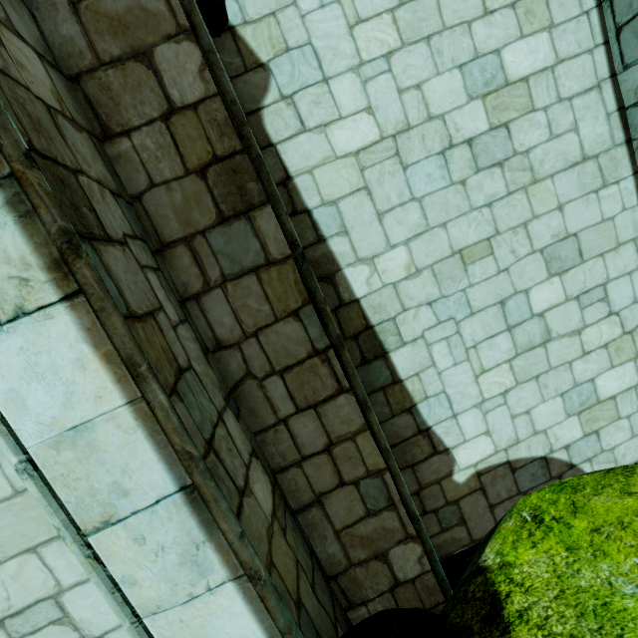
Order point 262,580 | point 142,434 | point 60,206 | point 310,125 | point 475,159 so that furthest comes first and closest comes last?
point 475,159
point 310,125
point 262,580
point 142,434
point 60,206

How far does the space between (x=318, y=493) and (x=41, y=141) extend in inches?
116

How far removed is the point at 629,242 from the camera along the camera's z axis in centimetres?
352

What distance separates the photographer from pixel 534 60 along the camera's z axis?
10.2 ft

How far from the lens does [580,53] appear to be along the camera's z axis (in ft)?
10.4

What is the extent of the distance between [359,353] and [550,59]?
3.46 metres

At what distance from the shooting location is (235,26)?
9.15 ft

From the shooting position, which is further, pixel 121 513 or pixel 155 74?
pixel 155 74

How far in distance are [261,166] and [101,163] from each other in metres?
1.00

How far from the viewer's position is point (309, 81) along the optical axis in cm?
292

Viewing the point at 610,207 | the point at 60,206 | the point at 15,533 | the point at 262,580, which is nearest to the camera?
the point at 60,206

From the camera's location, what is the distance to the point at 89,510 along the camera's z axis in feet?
4.94

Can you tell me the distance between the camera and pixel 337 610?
2.70 m

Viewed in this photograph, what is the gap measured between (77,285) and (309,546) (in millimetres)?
2667

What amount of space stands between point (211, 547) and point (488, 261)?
3.41 m

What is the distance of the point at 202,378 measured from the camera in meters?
2.10

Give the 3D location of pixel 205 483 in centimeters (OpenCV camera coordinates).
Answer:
(-54, 79, 152)

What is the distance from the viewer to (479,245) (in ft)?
10.9

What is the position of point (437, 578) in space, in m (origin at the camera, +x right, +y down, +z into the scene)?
(1.11, 2.45, 3.00)

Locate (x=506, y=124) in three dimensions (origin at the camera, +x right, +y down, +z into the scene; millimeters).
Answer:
(1872, -1941, 3178)

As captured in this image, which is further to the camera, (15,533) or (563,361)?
(563,361)

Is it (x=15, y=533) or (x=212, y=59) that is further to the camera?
(x=212, y=59)

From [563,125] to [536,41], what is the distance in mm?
828
